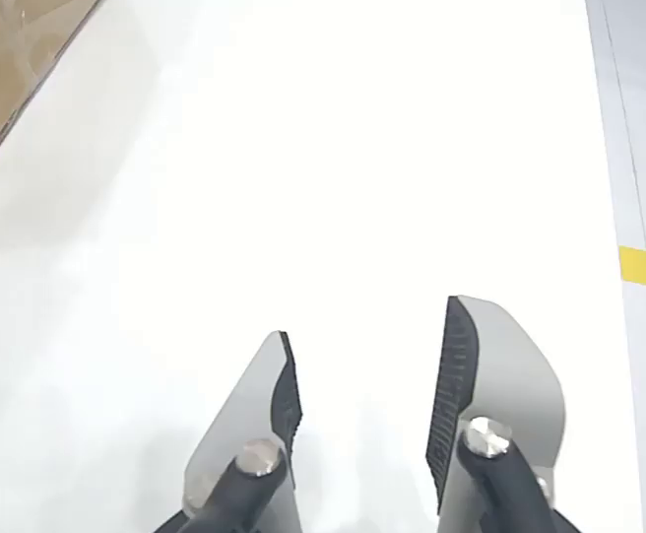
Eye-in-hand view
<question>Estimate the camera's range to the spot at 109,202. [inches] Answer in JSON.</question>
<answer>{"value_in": 10.1}</answer>
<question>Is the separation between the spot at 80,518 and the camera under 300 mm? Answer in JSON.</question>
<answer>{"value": true}</answer>
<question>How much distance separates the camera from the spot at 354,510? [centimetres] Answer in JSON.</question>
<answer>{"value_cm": 18.4}</answer>
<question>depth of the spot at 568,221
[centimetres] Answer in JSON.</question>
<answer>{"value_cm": 26.0}</answer>
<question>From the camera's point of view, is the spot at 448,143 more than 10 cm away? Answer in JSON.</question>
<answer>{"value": true}</answer>
